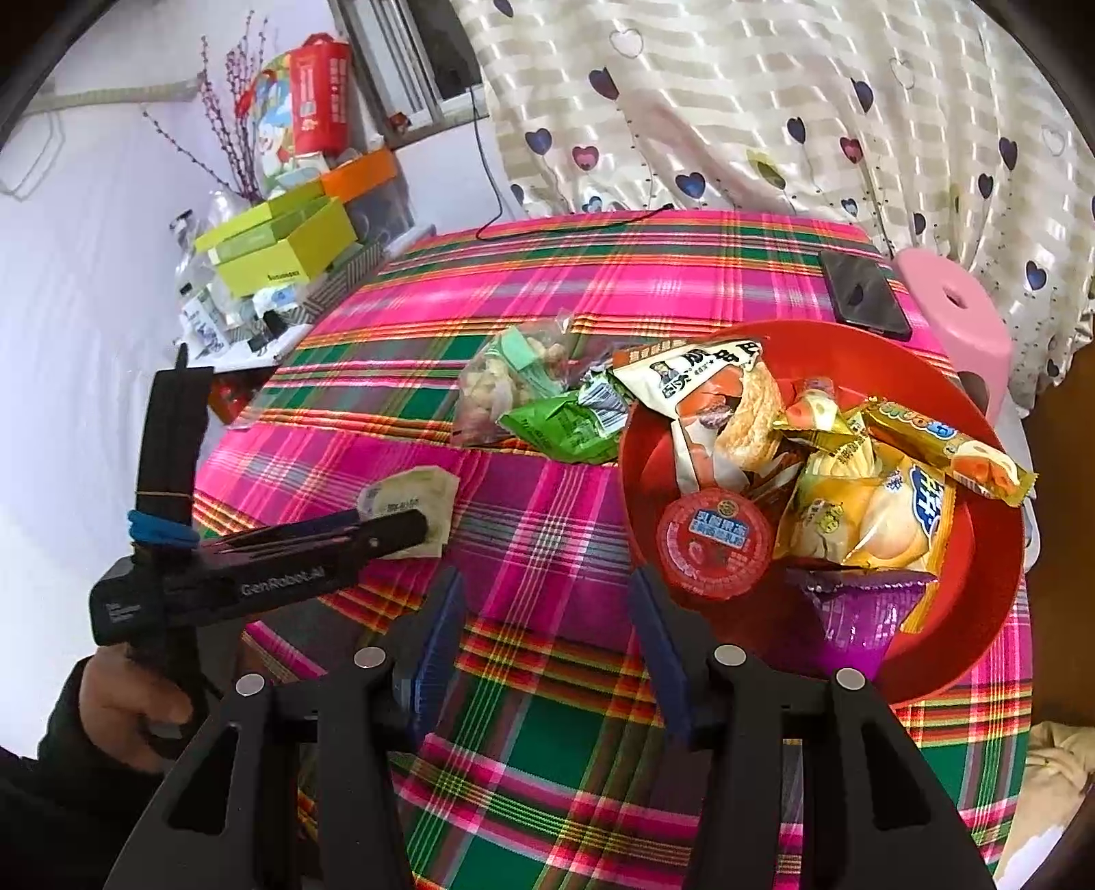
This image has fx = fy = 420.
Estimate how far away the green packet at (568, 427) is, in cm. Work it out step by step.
Physical size ≈ 4.1 cm
Edge pixels: (555, 396), (583, 462)
Size in pixels = √((583 - 555)² + (462 - 396)²) = 72 px
Depth = focal length × physical size / size in pixels = 420 × 4.1 / 72 = 23.9 cm
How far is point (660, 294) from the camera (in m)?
0.363
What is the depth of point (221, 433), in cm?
102.4
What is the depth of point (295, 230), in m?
0.522
